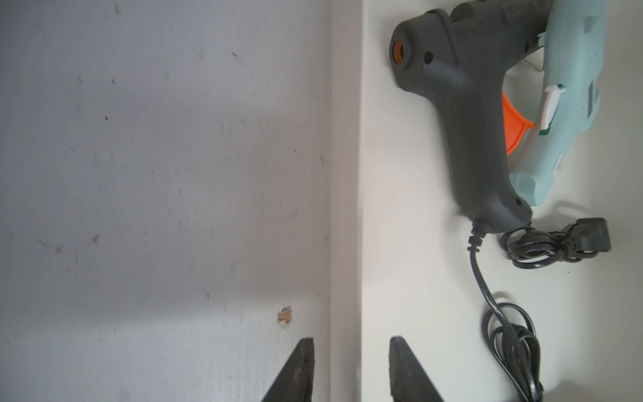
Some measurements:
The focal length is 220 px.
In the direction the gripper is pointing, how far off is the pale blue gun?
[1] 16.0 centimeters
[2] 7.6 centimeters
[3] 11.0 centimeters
3
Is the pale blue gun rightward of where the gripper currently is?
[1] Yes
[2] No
1
